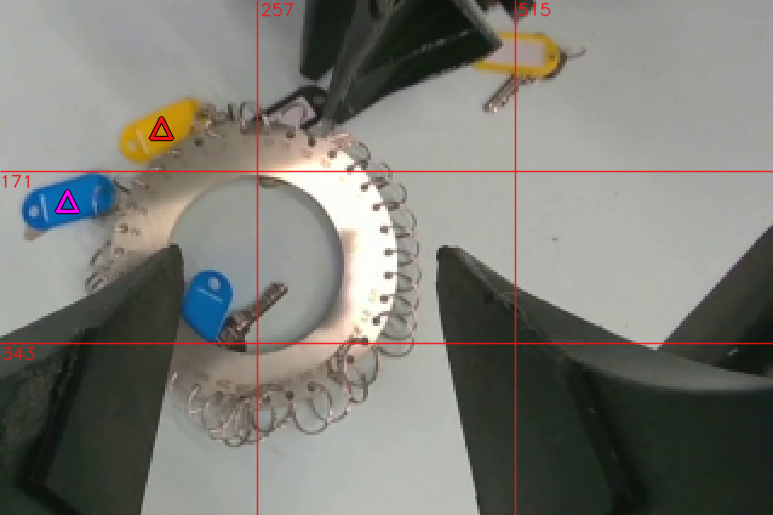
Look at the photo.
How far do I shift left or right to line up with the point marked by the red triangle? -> 7.6 cm to the left
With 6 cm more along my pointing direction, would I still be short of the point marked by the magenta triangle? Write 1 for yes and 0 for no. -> 1
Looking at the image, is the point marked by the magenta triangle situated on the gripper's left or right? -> Left
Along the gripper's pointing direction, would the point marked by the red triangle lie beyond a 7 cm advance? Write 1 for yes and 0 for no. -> 1
